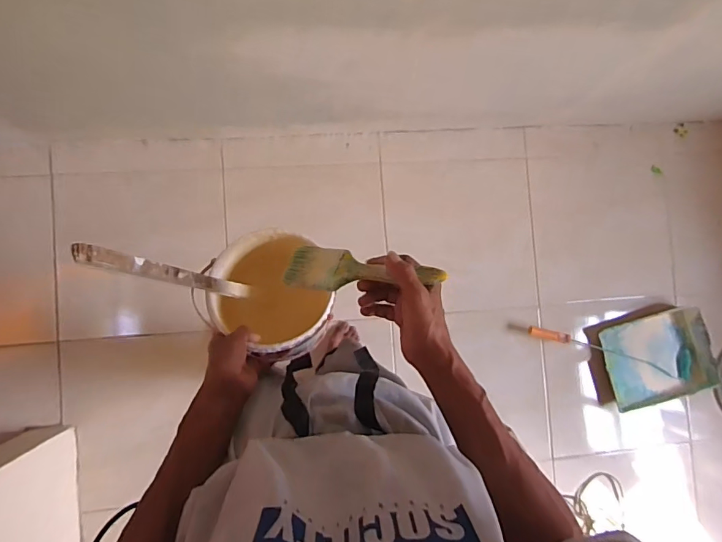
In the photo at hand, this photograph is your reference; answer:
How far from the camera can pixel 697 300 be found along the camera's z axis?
61.71 inches

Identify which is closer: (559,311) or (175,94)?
(175,94)

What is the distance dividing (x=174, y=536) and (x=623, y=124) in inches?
69.68

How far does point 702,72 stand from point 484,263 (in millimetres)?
862

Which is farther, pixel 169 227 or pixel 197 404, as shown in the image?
pixel 169 227

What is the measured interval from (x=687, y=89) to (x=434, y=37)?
3.275ft

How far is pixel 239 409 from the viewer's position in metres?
0.555

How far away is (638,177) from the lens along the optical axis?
1.650m

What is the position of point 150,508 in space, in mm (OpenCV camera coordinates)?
(-209, 235, 460)

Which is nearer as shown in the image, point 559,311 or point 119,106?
point 119,106

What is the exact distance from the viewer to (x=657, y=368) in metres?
1.501

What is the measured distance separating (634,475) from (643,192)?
96.6 cm

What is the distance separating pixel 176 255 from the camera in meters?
1.593

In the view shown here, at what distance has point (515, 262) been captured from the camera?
5.213 ft

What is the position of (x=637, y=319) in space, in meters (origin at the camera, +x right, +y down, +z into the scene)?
(0.903, 0.157, 1.517)

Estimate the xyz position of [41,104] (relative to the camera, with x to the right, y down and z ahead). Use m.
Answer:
(-0.861, -0.449, 1.252)

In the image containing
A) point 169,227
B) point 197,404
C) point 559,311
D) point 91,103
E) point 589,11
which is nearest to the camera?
point 197,404

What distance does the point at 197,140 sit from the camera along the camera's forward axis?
1408mm

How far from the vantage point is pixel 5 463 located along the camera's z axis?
1.127 metres

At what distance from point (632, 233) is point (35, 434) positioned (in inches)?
79.97

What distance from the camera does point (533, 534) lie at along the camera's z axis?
426 mm

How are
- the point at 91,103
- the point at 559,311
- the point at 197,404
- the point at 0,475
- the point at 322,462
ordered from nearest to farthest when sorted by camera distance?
the point at 322,462 → the point at 197,404 → the point at 0,475 → the point at 91,103 → the point at 559,311

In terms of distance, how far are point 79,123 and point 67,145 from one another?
82mm
